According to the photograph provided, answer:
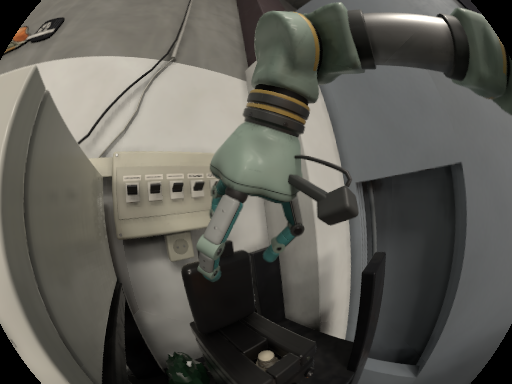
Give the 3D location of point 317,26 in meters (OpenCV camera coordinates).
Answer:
(0.050, -0.135, 0.089)

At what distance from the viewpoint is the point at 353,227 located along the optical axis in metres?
0.62

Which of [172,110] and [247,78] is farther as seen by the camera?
[247,78]

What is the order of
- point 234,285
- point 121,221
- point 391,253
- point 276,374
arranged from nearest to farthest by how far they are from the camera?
point 276,374
point 234,285
point 121,221
point 391,253

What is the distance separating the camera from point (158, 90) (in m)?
0.44

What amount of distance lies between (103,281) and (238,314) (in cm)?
24.3

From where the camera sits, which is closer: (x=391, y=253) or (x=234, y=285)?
(x=234, y=285)

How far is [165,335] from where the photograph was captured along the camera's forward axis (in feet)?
1.13

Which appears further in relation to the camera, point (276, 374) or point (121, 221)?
point (121, 221)

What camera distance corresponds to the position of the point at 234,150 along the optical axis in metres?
0.14

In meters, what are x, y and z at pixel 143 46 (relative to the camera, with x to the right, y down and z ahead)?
(-0.428, -0.553, 0.392)

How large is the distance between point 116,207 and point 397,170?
0.83 m

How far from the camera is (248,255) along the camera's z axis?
28.4 cm

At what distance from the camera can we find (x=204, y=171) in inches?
17.40

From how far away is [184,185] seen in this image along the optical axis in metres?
0.40

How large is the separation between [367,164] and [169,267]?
2.462ft

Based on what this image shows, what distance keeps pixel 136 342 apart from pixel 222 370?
0.30m

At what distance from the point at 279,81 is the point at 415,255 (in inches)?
36.05

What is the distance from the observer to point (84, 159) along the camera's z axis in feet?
0.53

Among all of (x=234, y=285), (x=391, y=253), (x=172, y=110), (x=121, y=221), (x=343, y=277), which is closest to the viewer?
(x=234, y=285)

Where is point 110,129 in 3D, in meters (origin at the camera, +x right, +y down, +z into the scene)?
(-0.407, -0.175, 0.342)

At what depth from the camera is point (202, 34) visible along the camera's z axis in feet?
1.85

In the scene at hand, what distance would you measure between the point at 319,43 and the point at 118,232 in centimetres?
45.4
